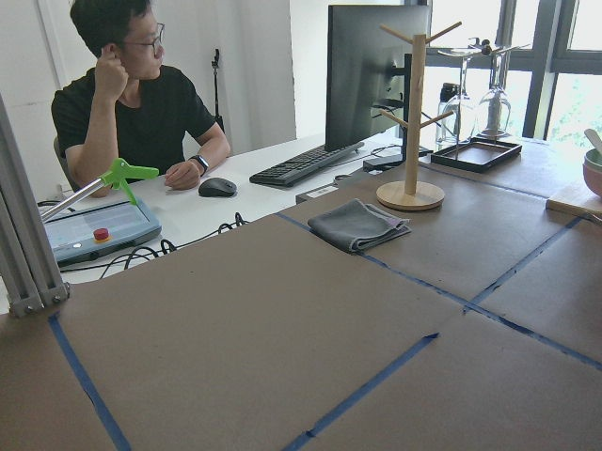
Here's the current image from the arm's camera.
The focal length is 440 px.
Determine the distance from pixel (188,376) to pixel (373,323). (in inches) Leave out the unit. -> 9.1
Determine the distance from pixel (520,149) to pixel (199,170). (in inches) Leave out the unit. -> 34.7
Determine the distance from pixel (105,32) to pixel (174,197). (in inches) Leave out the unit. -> 17.9
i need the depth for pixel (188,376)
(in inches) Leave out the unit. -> 19.3
